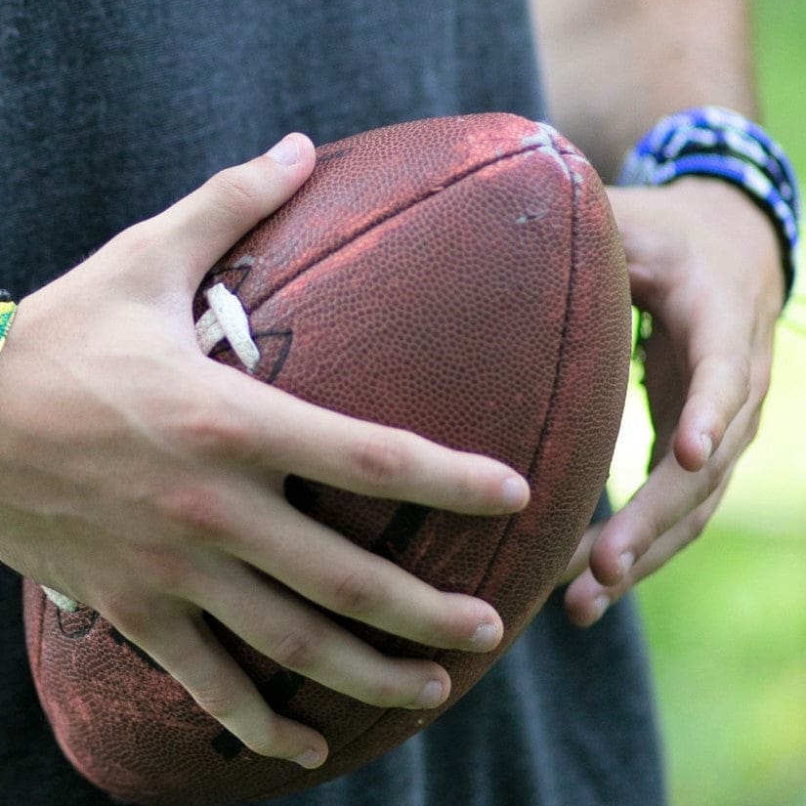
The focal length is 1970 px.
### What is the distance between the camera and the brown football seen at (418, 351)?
24.1 in

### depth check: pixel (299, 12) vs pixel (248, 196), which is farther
pixel (299, 12)

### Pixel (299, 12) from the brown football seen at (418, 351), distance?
9.4 in

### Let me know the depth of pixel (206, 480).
22.3 in

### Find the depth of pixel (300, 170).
25.0 in

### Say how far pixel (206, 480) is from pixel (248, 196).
3.9 in

